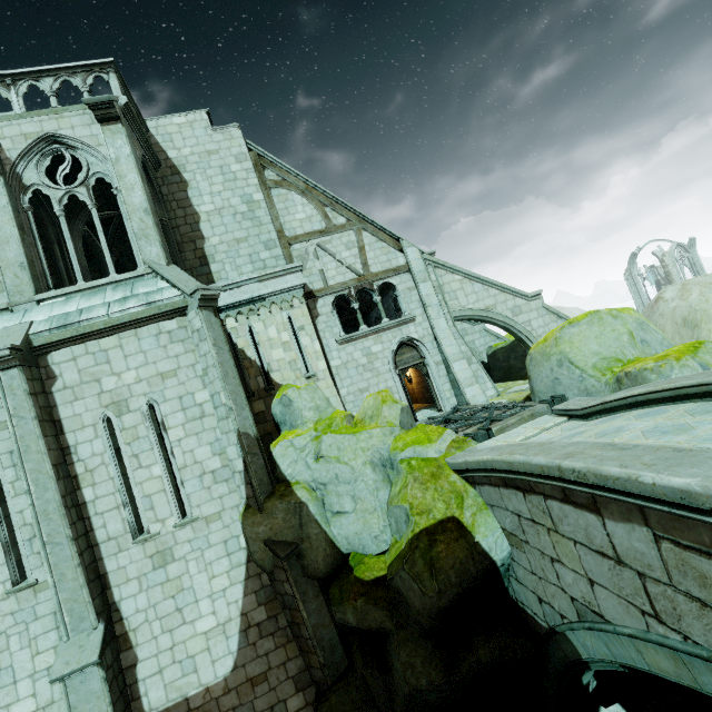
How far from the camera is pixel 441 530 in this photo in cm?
625

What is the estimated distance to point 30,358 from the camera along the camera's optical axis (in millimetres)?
8117

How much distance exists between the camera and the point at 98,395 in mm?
8492

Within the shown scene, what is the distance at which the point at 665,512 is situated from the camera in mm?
3004

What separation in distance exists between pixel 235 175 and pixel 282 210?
81.7 inches

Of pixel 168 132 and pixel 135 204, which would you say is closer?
pixel 135 204

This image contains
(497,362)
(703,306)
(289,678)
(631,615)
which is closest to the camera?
(631,615)

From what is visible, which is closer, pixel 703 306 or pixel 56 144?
pixel 56 144

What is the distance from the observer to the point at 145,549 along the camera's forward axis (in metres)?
8.23

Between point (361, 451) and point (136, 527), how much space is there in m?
5.56

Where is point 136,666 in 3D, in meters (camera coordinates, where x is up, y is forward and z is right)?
(-6.77, 7.75, -4.78)

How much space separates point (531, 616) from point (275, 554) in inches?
207

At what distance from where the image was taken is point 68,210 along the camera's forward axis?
40.0ft

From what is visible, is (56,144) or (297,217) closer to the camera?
(56,144)

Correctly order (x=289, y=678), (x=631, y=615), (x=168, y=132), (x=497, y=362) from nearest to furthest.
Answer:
1. (x=631, y=615)
2. (x=289, y=678)
3. (x=168, y=132)
4. (x=497, y=362)

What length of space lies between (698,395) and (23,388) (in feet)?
41.5

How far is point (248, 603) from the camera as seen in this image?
8328 millimetres

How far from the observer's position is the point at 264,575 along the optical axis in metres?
8.52

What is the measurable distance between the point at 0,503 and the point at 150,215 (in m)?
7.76

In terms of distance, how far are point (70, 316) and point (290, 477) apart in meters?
6.62

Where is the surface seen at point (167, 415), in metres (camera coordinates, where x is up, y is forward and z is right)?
(-1.46, 8.70, -4.61)

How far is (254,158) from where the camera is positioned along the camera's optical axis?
14.2 metres

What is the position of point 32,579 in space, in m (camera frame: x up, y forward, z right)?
(-4.87, 7.77, -7.05)
